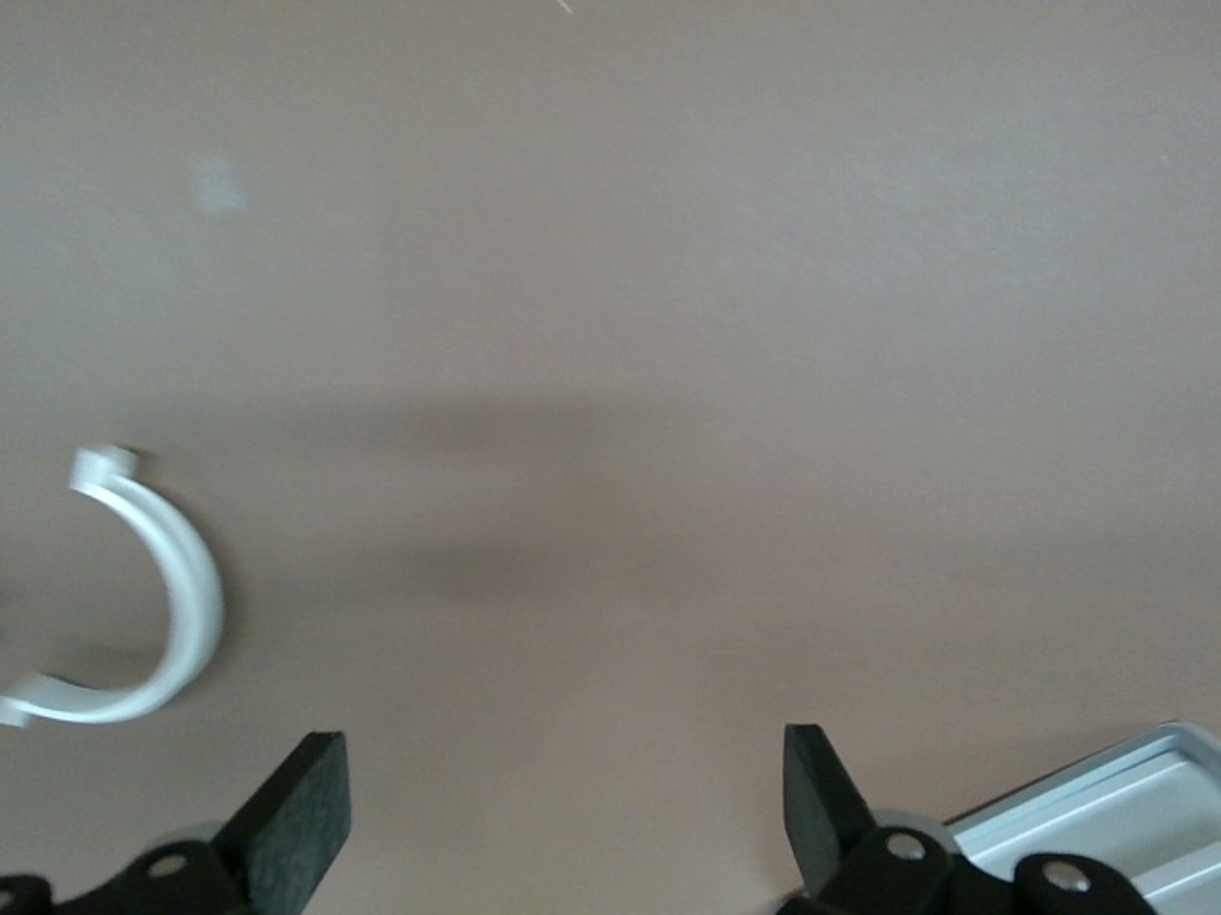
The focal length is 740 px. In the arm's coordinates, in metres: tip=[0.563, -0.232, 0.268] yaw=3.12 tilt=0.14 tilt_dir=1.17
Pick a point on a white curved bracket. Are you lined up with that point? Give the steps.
White curved bracket: at (103, 467)
Where the gripper would land: (623, 471)
Offset right in the picture ≈ -0.298 m
Offset up in the picture ≈ 0.008 m
Picture right, in the arm's axes = (cos(yaw), sin(yaw)) = (cos(3.12), sin(3.12)) = (-1.000, 0.022)
Picture up, in the arm's axes = (-sin(yaw), cos(yaw)) = (-0.022, -1.000)
Move = offset right · picture right + offset up · picture up = -0.298 · (-1.000, 0.022) + 0.008 · (-0.022, -1.000) = (0.298, -0.015) m
New position = tip + move = (0.563, -0.232) + (0.298, -0.015) = (0.861, -0.247) m
Length of the move = √(0.298² + (-0.015)²) = 0.298 m
Lined up (within 0.02 m)? 0.298 ≥ 0.02, so no
